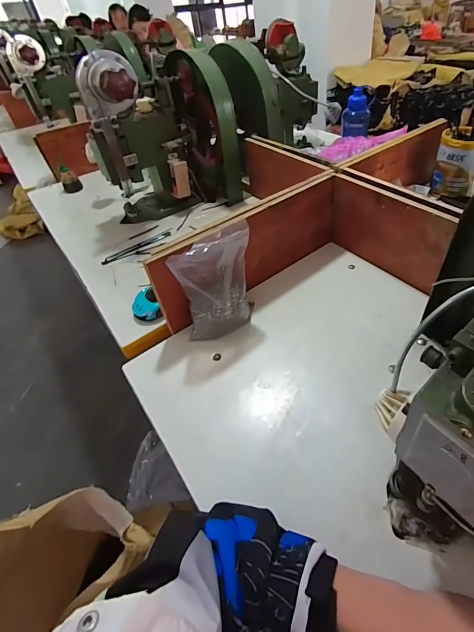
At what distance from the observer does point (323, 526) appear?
1.563ft

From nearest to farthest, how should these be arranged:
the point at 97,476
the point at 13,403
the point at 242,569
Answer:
the point at 242,569
the point at 97,476
the point at 13,403

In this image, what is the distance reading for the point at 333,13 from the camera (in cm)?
197.4

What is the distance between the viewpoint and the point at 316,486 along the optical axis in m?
0.506

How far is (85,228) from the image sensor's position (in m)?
1.090

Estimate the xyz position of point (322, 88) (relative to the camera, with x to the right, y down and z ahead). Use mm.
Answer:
(663, -1783, 2290)

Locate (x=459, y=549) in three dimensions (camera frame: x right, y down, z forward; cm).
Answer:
(27.8, 28.1, 42.5)

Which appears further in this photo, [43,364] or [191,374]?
[43,364]

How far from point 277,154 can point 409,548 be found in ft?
2.886

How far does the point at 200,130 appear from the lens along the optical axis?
1.049 metres

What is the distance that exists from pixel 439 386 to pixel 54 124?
2.022 m

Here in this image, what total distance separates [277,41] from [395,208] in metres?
0.868

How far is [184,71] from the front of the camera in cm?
87.7

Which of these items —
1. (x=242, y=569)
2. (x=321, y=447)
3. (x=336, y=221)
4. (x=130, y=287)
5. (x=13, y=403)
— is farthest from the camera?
(x=13, y=403)

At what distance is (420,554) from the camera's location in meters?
0.429

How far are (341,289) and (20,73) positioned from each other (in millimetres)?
1733

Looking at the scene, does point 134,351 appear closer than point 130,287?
Yes

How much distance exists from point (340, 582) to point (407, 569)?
106mm

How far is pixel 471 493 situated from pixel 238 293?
48.2 centimetres

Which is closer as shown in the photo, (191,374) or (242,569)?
(242,569)

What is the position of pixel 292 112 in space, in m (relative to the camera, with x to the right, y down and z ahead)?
(0.210, -0.772, 1.133)

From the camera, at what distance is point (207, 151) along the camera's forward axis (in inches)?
43.26

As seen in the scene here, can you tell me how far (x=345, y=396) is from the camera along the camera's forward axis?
22.99 inches
